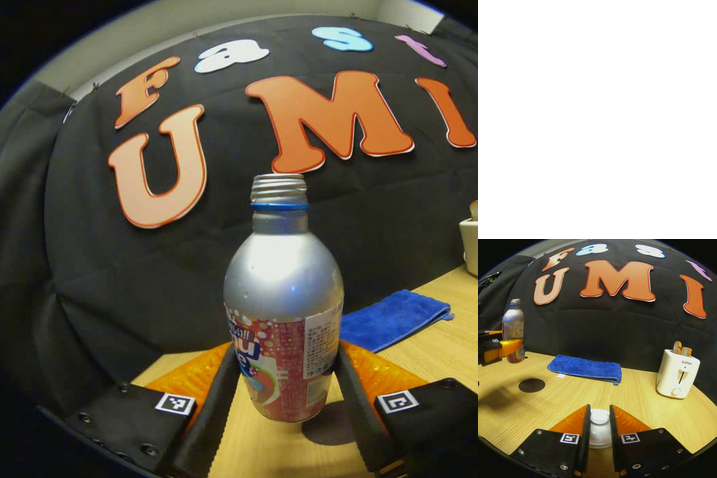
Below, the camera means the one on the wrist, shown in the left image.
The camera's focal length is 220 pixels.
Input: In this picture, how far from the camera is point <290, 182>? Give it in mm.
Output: 90
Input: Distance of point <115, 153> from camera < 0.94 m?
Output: yes
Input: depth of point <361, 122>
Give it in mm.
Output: 378
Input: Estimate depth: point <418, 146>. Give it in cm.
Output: 34.6
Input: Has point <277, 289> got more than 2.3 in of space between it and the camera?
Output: yes
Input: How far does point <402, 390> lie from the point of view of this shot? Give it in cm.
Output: 5.0
